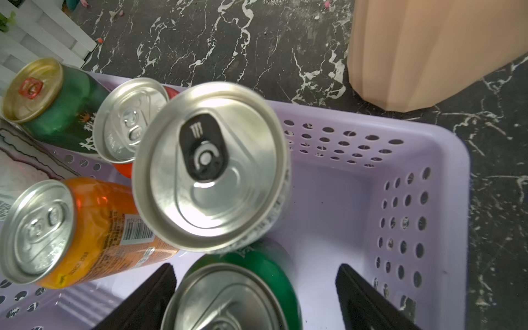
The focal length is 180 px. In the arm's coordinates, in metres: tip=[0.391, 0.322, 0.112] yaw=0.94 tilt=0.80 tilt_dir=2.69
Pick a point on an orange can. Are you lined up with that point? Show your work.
Orange can: pixel (76, 235)
Spot straight below the gripper: (274, 253)
Offset right in the image ≈ -0.103 m
Offset up in the image ≈ 0.016 m
Image right, in the arm's axes = (cos(yaw), sin(yaw)) = (cos(0.94), sin(0.94)) = (0.590, 0.808)
Image up, in the arm's axes = (-sin(yaw), cos(yaw)) = (-0.808, 0.590)
Move = offset right · image right + offset up · image up = -0.103 · (0.590, 0.808) + 0.016 · (-0.808, 0.590) = (-0.074, -0.074) m
New position = tip + move = (0.391, 0.322) + (-0.074, -0.074) = (0.317, 0.248) m
Distance to move = √((-0.074)² + (-0.074)²) = 0.105 m
Lined up (within 0.02 m)? 0.105 ≥ 0.02, so no
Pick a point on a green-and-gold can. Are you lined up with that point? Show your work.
Green-and-gold can: pixel (54, 99)
Spot straight below the gripper: (274, 253)
Offset right in the image ≈ -0.156 m
Offset up in the image ≈ 0.108 m
Image right, in the arm's axes = (cos(yaw), sin(yaw)) = (cos(0.94), sin(0.94)) = (0.590, 0.808)
Image up, in the arm's axes = (-sin(yaw), cos(yaw)) = (-0.808, 0.590)
Move = offset right · image right + offset up · image up = -0.156 · (0.590, 0.808) + 0.108 · (-0.808, 0.590) = (-0.179, -0.062) m
New position = tip + move = (0.391, 0.322) + (-0.179, -0.062) = (0.212, 0.260) m
Distance to move = √((-0.179)² + (-0.062)²) = 0.189 m
Lined up (within 0.02 m)? 0.189 ≥ 0.02, so no
